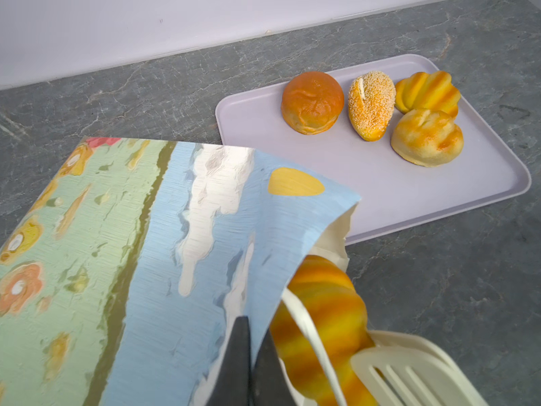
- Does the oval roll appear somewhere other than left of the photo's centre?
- yes
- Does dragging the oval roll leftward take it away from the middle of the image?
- no
